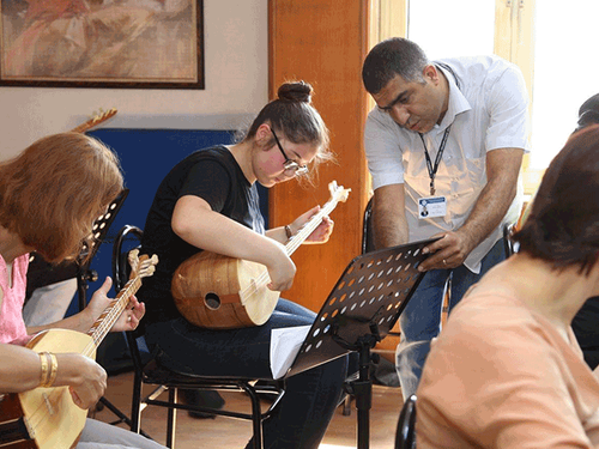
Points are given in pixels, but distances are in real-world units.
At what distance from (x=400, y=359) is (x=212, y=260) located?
0.80 metres

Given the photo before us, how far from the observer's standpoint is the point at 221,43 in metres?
3.98

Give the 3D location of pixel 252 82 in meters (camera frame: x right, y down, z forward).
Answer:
(-0.24, -0.73, 3.97)

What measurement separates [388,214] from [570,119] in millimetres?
1690

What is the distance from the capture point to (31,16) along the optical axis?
4.09 metres

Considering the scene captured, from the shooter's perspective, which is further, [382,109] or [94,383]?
[382,109]

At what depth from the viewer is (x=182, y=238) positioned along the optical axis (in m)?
2.13

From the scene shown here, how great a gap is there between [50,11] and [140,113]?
72 centimetres

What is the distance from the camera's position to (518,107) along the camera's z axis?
2.42 meters

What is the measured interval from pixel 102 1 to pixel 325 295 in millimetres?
1917

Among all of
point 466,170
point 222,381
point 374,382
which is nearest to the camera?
point 222,381

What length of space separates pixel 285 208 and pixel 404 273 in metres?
1.85

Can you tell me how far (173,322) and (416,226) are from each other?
2.98 feet

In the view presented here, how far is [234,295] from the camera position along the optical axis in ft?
6.80

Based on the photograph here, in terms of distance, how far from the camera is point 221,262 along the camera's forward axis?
2107 mm

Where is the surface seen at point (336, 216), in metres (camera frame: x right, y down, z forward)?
(0.17, -0.04, 3.69)

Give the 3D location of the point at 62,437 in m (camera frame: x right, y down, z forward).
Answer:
(-0.50, 0.45, 1.61)

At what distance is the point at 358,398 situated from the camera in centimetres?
186

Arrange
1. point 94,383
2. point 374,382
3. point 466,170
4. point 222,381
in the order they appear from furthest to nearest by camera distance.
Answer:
1. point 374,382
2. point 466,170
3. point 222,381
4. point 94,383

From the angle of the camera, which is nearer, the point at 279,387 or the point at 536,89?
the point at 279,387

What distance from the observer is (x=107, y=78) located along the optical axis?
4065 mm

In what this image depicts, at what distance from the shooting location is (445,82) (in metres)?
2.42

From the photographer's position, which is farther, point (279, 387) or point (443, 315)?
point (443, 315)
